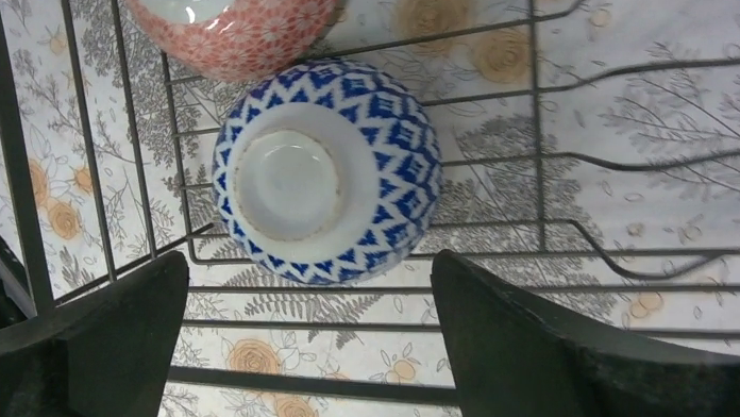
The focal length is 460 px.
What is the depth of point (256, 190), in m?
0.192
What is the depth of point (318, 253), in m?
0.198
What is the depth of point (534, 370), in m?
0.081
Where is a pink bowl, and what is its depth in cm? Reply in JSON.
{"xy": [230, 0], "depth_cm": 19.4}
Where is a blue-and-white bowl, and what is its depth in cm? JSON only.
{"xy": [328, 165], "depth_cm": 18.3}
